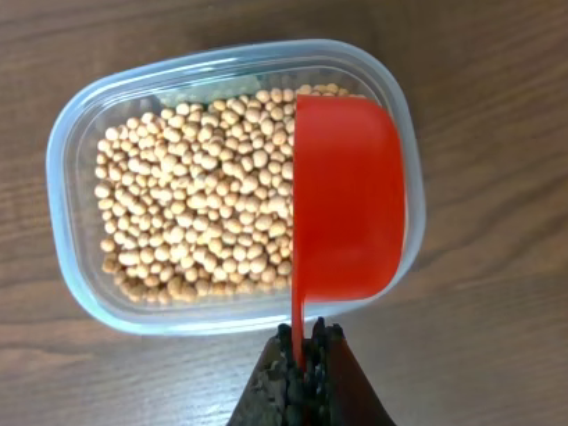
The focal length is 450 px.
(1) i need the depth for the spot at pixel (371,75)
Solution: 19.0 cm
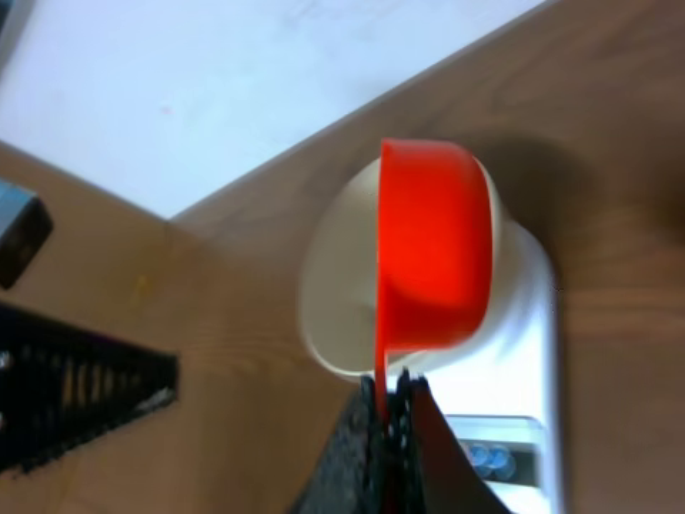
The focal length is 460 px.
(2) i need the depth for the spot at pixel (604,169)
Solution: 32.3 cm
